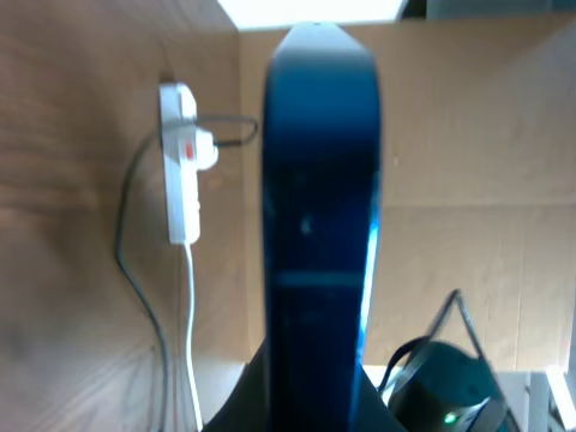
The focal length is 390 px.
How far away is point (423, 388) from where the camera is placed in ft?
0.853

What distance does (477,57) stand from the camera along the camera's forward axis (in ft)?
2.742

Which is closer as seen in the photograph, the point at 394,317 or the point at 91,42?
the point at 91,42

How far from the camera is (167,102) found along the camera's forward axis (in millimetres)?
506

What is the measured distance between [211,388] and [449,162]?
0.691 m

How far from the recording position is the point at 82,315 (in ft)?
1.154

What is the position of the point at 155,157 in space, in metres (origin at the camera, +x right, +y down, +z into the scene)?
(-0.165, -0.073, 0.496)

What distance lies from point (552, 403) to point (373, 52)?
335.4 cm

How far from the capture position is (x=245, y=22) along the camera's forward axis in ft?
2.892

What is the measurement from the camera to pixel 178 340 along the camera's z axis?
565mm

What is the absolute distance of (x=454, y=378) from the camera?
0.272 metres

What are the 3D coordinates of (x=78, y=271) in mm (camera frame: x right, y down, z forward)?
(-182, 49, 348)

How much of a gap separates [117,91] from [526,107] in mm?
828

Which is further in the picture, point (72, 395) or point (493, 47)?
point (493, 47)

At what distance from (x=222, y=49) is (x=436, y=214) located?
0.595 metres

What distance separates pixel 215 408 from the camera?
2.400ft

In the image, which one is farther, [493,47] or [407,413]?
[493,47]

